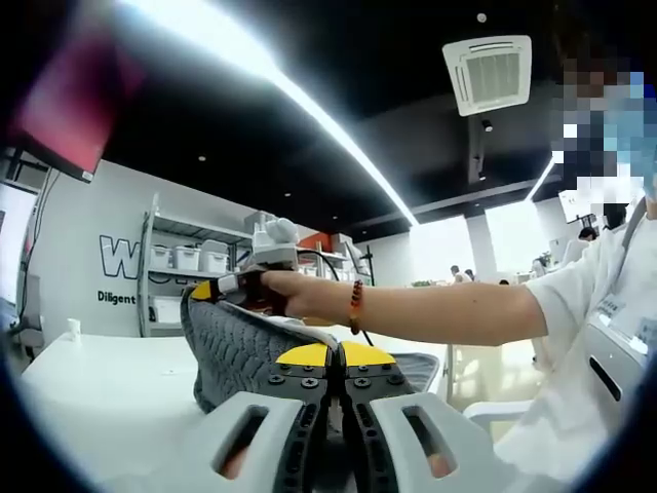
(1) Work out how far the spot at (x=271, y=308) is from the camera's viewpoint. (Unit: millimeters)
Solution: approximately 315 mm
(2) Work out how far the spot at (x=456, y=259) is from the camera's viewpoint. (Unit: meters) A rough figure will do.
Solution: approximately 4.84 m
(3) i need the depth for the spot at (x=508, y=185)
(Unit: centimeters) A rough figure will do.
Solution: approximately 369 cm
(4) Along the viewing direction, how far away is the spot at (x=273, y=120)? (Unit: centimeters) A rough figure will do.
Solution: approximately 212 cm
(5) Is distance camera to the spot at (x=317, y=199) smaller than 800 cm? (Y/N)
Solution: Y
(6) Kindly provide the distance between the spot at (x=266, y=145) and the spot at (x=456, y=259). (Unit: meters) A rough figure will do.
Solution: approximately 4.89 m
